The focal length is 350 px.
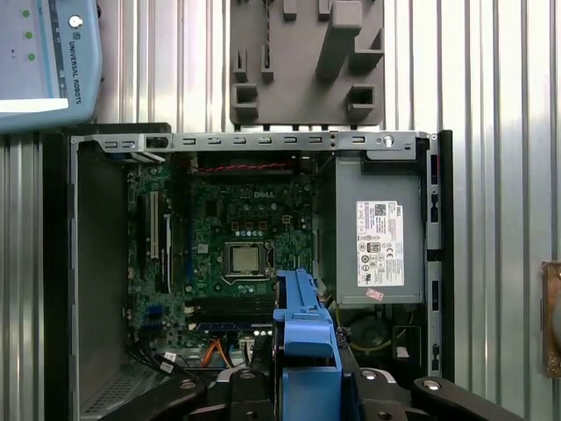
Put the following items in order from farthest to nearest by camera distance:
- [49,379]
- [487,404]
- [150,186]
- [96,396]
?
[150,186] → [96,396] → [49,379] → [487,404]

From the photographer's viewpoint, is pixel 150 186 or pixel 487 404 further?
pixel 150 186

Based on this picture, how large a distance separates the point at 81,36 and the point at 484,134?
1.788ft

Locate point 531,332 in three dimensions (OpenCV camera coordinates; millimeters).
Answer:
(346, 163, 472)

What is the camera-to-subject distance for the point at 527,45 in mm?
474

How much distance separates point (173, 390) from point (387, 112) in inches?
17.93

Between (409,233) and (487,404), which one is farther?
(409,233)

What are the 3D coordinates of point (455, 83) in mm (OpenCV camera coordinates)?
(241, -180, 474)

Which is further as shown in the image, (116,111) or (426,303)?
(116,111)

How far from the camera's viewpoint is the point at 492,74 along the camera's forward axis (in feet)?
1.555

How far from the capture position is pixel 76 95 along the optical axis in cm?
43.2

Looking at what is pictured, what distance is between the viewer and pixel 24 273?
473 mm

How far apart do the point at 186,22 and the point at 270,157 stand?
29.0 centimetres

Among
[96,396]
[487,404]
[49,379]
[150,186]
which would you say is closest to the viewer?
[487,404]

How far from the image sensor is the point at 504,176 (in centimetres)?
47.3

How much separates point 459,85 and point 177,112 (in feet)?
1.277

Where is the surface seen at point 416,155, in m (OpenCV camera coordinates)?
(0.122, -0.053, 0.309)

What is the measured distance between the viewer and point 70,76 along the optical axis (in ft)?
1.421

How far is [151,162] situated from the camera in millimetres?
451

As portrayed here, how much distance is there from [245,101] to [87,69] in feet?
0.661

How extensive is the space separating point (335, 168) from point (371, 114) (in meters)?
0.189

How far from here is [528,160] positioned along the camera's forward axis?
1.550 ft

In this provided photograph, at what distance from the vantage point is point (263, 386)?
0.338 feet
